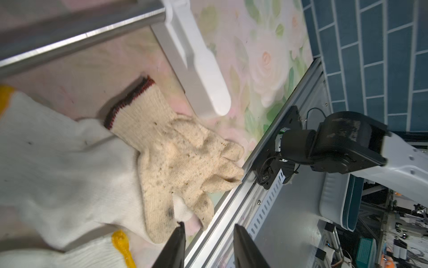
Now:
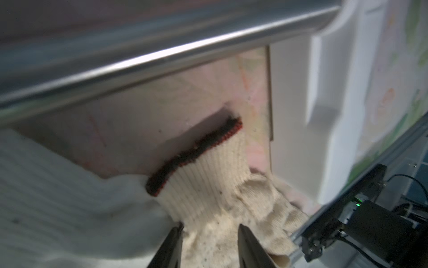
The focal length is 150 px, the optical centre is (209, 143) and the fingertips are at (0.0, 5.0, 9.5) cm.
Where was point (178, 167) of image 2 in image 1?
[119, 108]
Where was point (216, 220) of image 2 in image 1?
[159, 142]
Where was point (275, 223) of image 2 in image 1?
[209, 146]
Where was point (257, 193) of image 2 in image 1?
[183, 123]
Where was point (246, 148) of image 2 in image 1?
[167, 98]
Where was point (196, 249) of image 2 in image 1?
[151, 161]
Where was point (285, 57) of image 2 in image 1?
[164, 39]
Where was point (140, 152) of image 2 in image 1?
[96, 105]
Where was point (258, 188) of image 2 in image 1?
[184, 121]
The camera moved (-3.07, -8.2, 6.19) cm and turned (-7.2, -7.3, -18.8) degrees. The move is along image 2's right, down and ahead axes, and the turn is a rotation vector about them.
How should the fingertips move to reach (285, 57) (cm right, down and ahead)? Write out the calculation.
In image 1: (164, 39)
Lens distortion: small
With the camera's turn undone = (164, 39) rotated by (7.2, 7.3, 18.8) degrees = (222, 4)
Shift in x = 222 - 285 = -63 px
Pixels from centre = 222 - 209 = 13 px
Depth = (focal length · move right - pixels from centre · move ahead) / shift = (150 · (-3.07) - 13 · 6.19) / (-63) = (-460.5 - 80.47) / (-63) = -540.97 / (-63) = 8.6 cm
Right of the camera ≈ 4.4 cm
Down from the camera ≈ -4.6 cm
Offset = (right, down, depth) - fingertips = (4.4, -4.6, 8.6) - (0.0, 5.0, 9.5) = (4.4, -9.6, -0.9) cm
Would closing now pinch that exact spot? no
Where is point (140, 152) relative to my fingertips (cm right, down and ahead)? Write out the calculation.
In image 1: (96, 105)
Lens distortion: small
With the camera's turn undone = (96, 105) rotated by (7.2, 7.3, 18.8) degrees = (138, 57)
Shift in y = 57 - 152 = -95 px
Pixels from centre = 57 - 143 = -86 px
Depth = (focal length · move down - pixels from centre · move ahead) / shift = (150 · (-8.2) - (-86) · 6.19) / (-95) = (-1230 - (-532.34)) / (-95) = -697.66 / (-95) = 7.3 cm
Right of the camera = (x - centre x) · depth / focal length = (140 - 209) · 7.3 / 150 = -3.4 cm
Down from the camera = (y - centre y) · depth / focal length = (152 - 143) · 7.3 / 150 = 0.4 cm
Offset = (right, down, depth) - fingertips = (-3.4, 0.4, 7.3) - (0.0, 5.0, 9.5) = (-3.4, -4.6, -2.2) cm
Would closing now pinch that exact spot? no
